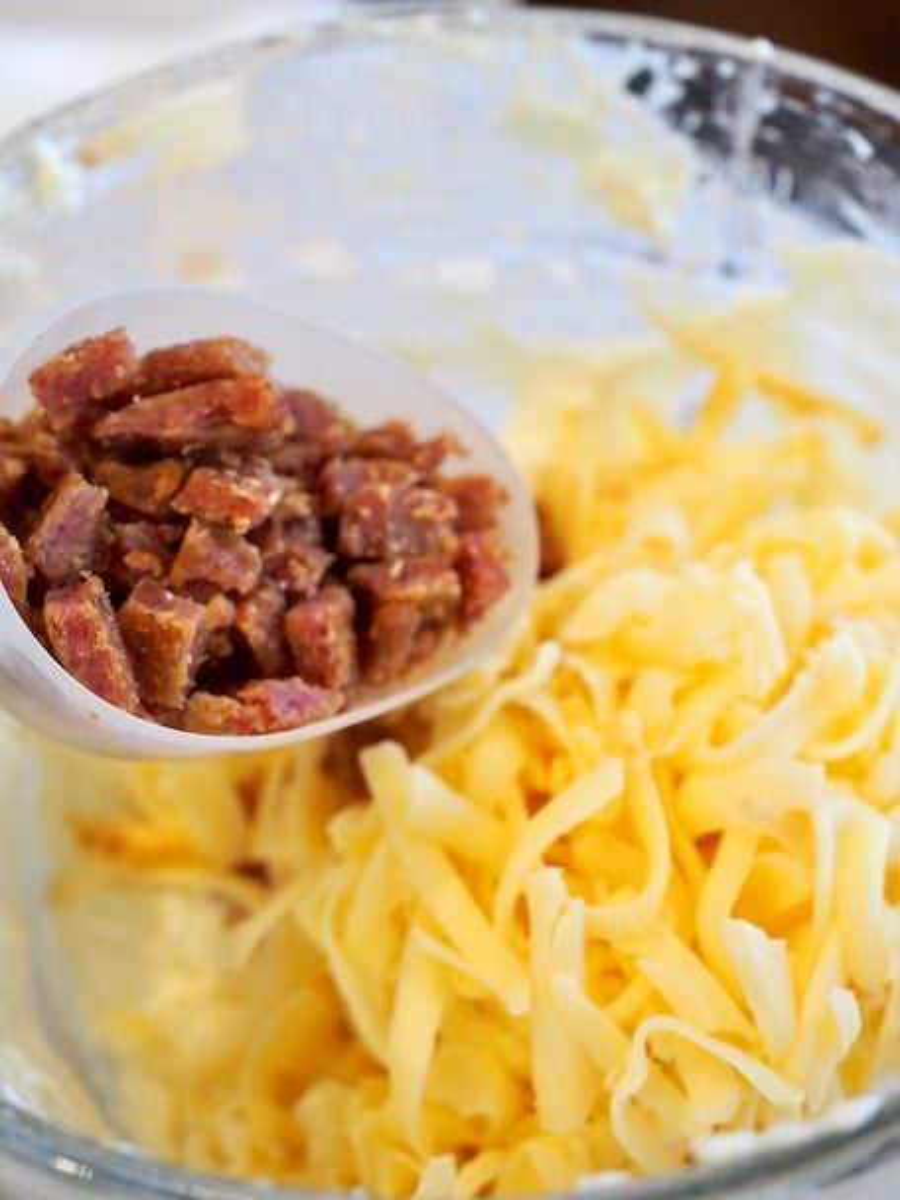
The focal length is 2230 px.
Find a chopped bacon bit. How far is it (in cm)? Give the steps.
Pixel: (198, 417)
Endpoints: (93, 431), (283, 405)
Span in the image = √((283 − 93)² + (431 − 405)²) = 192 px
Real span ≈ 1.9 cm
Depth = focal length × real span / span in the image = 2230 × 1.9 / 192 = 22.1 cm
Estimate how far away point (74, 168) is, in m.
0.27
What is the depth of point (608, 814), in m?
0.23
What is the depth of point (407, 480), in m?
0.24
